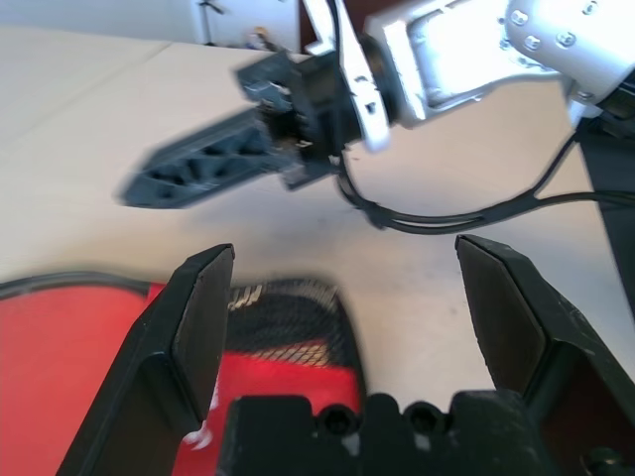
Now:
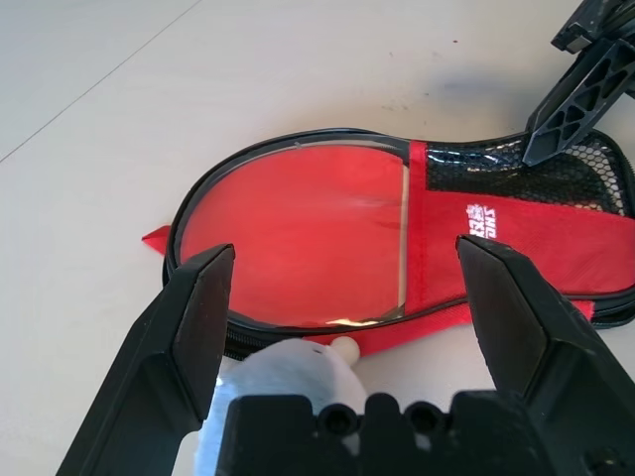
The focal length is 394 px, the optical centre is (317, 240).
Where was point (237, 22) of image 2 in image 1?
[122, 97]
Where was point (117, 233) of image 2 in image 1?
out of view
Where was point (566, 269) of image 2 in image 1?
out of view
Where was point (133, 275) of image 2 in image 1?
out of view
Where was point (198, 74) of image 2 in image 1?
[58, 158]
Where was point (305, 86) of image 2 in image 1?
hidden
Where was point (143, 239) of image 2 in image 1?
out of view
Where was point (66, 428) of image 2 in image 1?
out of view
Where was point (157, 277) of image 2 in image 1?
out of view
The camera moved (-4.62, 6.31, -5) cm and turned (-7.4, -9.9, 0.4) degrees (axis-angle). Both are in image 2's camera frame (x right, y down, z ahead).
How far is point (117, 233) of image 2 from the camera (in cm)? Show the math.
In image 1: out of view, so can't triangulate
Depth by eye ≈ 30.0 cm
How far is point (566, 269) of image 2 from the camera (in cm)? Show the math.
In image 1: out of view, so can't triangulate
Depth by eye ≈ 20.1 cm
